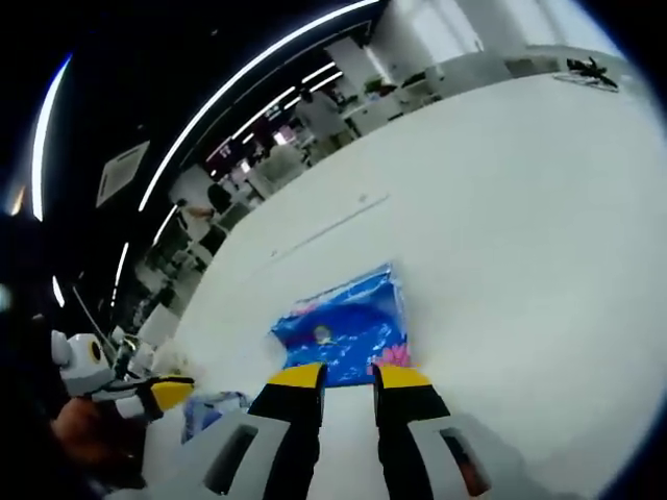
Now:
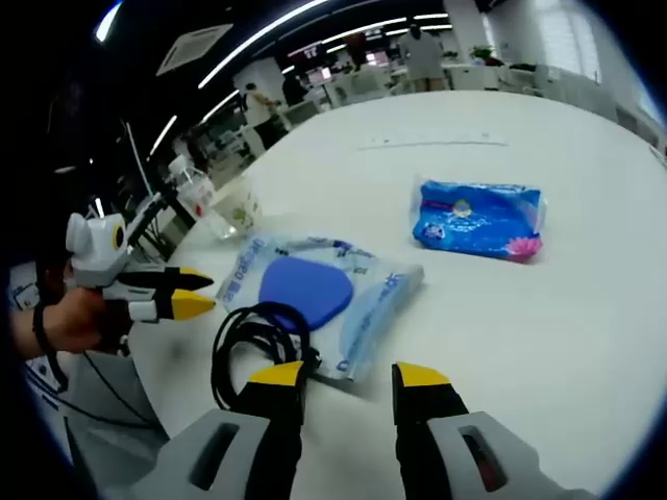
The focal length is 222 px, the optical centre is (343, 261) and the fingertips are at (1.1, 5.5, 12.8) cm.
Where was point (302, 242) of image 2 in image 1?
[216, 397]
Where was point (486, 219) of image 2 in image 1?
[350, 334]
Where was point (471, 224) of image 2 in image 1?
[337, 348]
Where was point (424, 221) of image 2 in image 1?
[291, 361]
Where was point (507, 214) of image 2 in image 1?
[369, 319]
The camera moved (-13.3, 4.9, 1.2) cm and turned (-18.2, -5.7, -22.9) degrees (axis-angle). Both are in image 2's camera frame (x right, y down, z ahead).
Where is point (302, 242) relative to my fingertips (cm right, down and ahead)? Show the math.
In image 1: (216, 397)
Lens distortion: too large to triangulate
Depth by eye ≈ 25.2 cm
Right of the camera = (x − centre x) × depth ÷ focal length = (302 − 343) × 25.2 ÷ 222 = -4.7 cm
Down from the camera = (y − centre y) × depth ÷ focal length = (242 − 261) × 25.2 ÷ 222 = -2.2 cm
Offset = (right, down, depth) − fingertips = (-4.7, -2.2, 25.2) − (1.1, 5.5, 12.8) = (-5.8, -7.7, 12.4) cm
Would closing now pinch that exact spot? no
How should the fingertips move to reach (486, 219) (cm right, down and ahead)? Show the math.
In image 1: (350, 334)
Lens distortion: too large to triangulate
Depth by eye ≈ 18.3 cm
Right of the camera ≈ 14.0 cm
Down from the camera ≈ -4.1 cm
Offset = (right, down, depth) − fingertips = (14.0, -4.1, 18.3) − (1.1, 5.5, 12.8) = (12.9, -9.6, 5.5) cm
Would closing now pinch that exact spot? no
